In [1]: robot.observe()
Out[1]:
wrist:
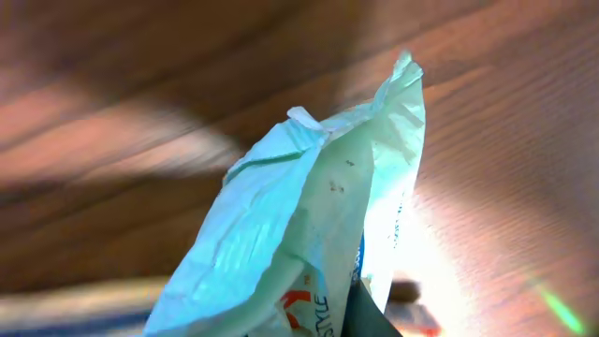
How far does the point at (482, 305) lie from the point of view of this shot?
Approximately 213 mm
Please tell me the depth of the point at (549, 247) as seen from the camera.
Approximately 188 mm
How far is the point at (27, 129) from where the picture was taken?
Approximately 87 mm
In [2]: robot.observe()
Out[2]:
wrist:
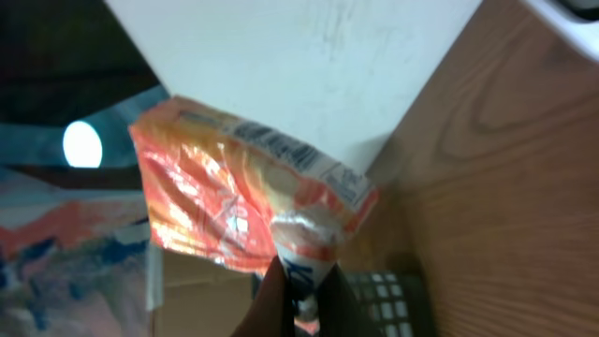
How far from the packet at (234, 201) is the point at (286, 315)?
Approximately 42 mm
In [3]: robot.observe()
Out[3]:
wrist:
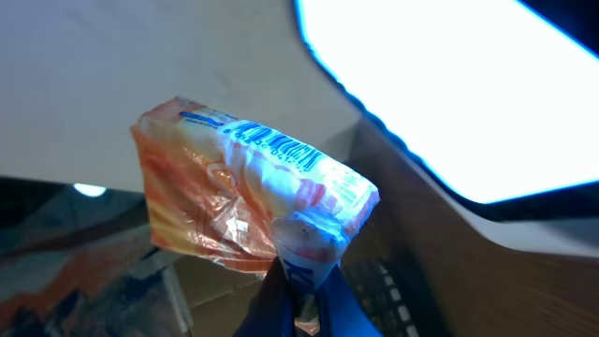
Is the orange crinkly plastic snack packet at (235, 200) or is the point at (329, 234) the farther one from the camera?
The orange crinkly plastic snack packet at (235, 200)
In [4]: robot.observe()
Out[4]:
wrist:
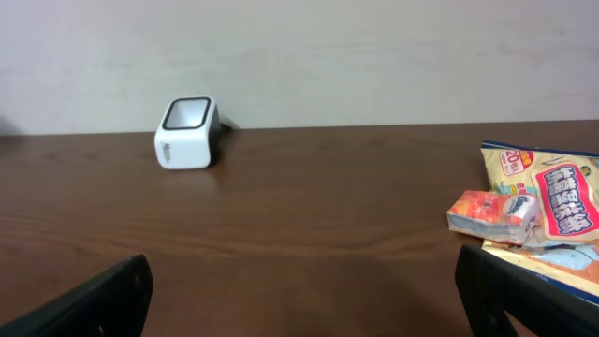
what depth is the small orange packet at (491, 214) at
Approximately 312 mm
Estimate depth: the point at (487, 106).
Approximately 550 mm
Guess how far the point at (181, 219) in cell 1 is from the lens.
Approximately 117 mm
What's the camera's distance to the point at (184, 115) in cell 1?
Approximately 95 mm
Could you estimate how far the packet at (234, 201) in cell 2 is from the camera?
Approximately 100 mm
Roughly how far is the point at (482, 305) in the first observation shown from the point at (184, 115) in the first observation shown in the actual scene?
Approximately 233 mm
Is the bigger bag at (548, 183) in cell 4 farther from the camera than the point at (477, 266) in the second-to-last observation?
Yes
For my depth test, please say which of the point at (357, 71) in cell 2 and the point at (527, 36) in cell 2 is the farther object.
The point at (357, 71) in cell 2
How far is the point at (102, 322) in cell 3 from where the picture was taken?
Approximately 858 mm
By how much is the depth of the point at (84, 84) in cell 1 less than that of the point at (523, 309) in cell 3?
107 mm
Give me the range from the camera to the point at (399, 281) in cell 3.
Approximately 530 mm
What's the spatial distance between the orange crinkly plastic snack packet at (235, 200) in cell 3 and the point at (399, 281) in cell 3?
Approximately 511 mm
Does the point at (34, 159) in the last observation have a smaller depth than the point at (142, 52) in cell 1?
No
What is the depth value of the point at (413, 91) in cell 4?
Approximately 545 mm
